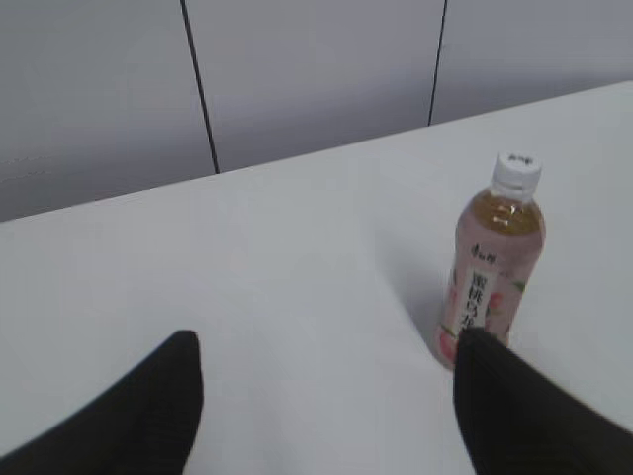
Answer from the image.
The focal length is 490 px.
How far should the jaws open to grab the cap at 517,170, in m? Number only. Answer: 0.029
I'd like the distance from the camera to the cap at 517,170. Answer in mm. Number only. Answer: 328
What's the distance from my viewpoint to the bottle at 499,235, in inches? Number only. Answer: 13.7
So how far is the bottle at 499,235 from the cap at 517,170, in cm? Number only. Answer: 4.8
